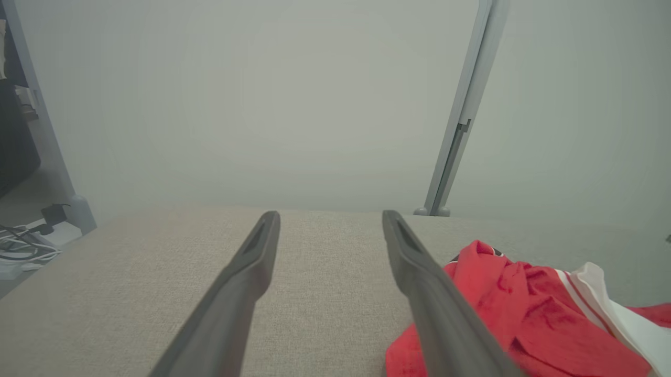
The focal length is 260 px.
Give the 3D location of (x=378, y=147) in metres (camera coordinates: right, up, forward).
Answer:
(0.113, 0.138, 0.678)

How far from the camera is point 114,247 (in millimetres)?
319

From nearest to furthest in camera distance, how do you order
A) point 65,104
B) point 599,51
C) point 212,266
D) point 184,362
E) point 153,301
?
point 184,362 → point 153,301 → point 212,266 → point 65,104 → point 599,51

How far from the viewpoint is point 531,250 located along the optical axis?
1.245 feet

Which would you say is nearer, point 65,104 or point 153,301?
point 153,301

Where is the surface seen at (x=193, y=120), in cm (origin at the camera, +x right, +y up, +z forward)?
(-33.6, 19.0, 60.0)

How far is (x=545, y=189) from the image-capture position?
2.543 ft

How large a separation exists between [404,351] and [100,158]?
798mm

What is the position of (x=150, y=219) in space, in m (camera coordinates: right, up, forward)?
(-0.286, -0.029, 0.390)

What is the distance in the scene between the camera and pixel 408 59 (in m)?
0.584

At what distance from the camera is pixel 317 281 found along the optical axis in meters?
0.283

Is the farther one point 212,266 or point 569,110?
point 569,110

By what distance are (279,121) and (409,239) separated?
0.595 metres

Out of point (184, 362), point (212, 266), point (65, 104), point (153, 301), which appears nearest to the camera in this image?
point (184, 362)

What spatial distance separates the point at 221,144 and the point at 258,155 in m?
0.092

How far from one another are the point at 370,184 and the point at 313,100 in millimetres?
268

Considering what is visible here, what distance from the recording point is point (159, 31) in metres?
0.511

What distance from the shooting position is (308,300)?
0.258m

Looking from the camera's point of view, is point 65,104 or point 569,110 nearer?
point 65,104

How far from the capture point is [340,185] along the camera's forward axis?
2.351 ft

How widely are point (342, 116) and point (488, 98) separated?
0.376 m

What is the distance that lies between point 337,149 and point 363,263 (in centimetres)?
41.0

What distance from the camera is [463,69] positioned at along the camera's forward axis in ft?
1.989
